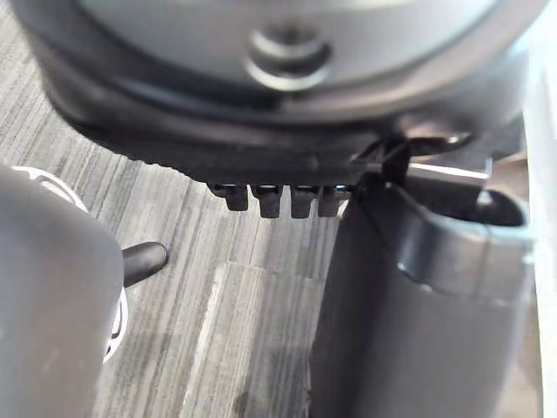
pixel (469,203) distance to camera: 0.05 m
closest between pixel (41,392) and pixel (62,15): pixel (62,15)
pixel (132,166) distance from lens: 0.56 m
pixel (62,15) to pixel (132,166) straight line: 0.61 m
farther item, pixel (4,321) vs pixel (143,327): pixel (143,327)
pixel (486,80) observed depth: 0.04 m
